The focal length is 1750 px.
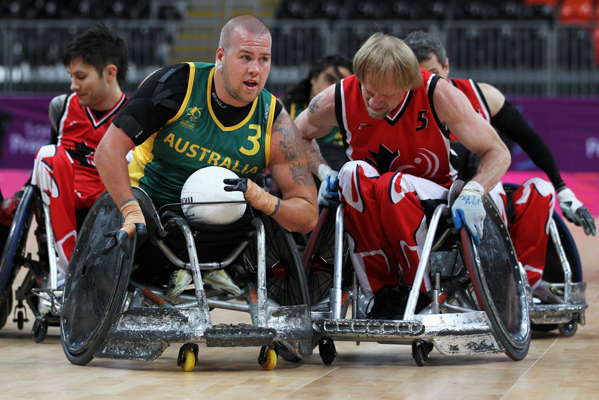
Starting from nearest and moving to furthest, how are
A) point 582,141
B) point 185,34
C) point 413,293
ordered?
point 413,293 < point 582,141 < point 185,34

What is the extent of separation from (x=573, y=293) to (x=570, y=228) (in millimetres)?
13477

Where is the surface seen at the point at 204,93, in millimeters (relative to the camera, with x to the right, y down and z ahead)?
(-428, -478, 7863)

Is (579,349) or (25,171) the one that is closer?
(579,349)

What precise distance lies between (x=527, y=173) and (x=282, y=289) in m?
17.6

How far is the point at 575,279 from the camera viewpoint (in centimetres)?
991

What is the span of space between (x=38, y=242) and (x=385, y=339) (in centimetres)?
333

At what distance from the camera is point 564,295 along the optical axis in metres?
9.59

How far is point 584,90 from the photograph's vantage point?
1104 inches

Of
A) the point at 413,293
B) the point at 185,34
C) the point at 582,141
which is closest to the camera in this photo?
the point at 413,293

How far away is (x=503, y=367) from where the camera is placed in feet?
24.9

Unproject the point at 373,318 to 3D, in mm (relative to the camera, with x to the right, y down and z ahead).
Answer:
(338, 541, 8031)

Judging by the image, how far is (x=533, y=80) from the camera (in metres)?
28.2

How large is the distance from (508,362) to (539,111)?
1768 cm

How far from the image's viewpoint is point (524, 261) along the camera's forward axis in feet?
31.4

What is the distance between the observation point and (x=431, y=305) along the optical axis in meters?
7.71

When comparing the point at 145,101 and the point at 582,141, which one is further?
the point at 582,141

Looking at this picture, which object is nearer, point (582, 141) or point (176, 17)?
point (582, 141)

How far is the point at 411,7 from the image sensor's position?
3209 centimetres

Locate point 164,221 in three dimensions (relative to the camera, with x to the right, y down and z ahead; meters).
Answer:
(-0.60, 0.09, 7.75)

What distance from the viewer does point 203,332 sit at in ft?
23.1

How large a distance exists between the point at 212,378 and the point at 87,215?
158 cm

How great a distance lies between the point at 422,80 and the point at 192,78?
1049 mm
